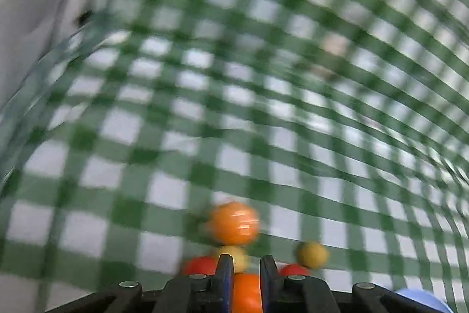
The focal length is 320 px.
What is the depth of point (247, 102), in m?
0.400
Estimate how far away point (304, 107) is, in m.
0.447
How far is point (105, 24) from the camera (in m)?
0.328
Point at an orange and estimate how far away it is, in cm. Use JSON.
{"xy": [234, 223], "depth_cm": 25.7}
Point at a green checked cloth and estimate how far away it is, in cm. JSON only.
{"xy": [345, 68], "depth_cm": 47.2}
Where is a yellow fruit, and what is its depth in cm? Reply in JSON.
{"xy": [312, 255], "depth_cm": 29.8}
